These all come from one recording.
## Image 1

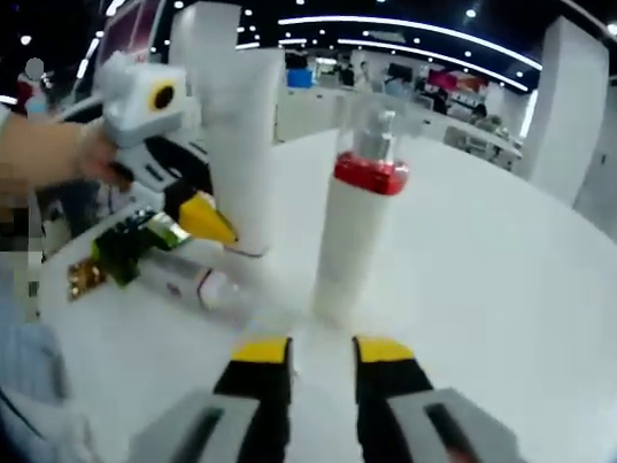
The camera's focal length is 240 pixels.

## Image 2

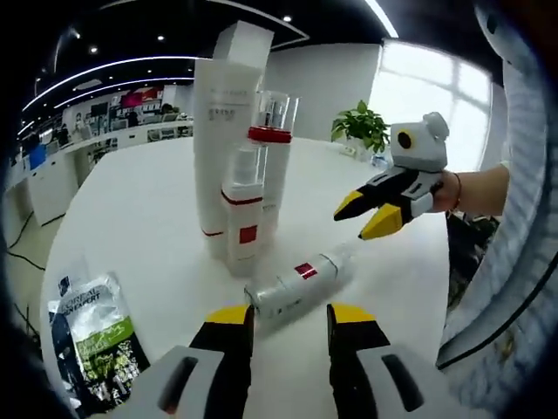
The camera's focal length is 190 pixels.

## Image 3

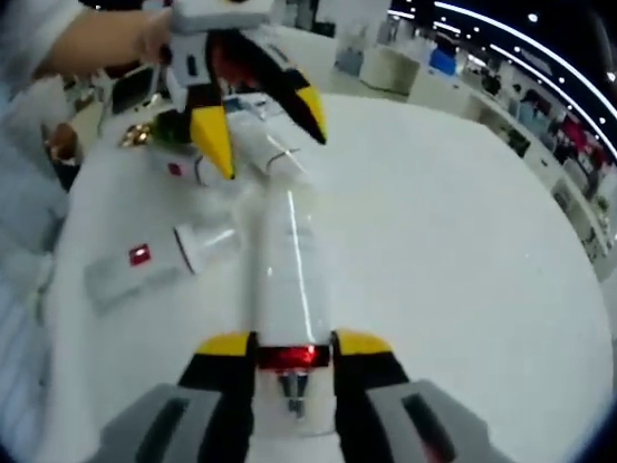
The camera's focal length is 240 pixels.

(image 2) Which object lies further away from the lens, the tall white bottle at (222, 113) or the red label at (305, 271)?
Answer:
The red label is more distant.
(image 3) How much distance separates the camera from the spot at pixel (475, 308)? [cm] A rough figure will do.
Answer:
I'd say 18 centimetres.
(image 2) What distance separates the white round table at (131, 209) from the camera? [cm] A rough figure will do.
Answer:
It's 22 centimetres away.
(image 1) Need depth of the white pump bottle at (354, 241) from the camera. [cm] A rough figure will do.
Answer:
14 centimetres from the camera.
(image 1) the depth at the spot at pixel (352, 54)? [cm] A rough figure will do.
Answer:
The camera is 424 centimetres from the spot at pixel (352, 54).
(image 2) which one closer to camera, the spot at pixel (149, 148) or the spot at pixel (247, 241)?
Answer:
The nearer one is the spot at pixel (247, 241).
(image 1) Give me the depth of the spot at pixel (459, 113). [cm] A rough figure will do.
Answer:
That's 298 centimetres.
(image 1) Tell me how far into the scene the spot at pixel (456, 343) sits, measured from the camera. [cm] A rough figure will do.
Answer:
About 17 centimetres.
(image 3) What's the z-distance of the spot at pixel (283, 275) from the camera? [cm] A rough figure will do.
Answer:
It's about 13 centimetres away.
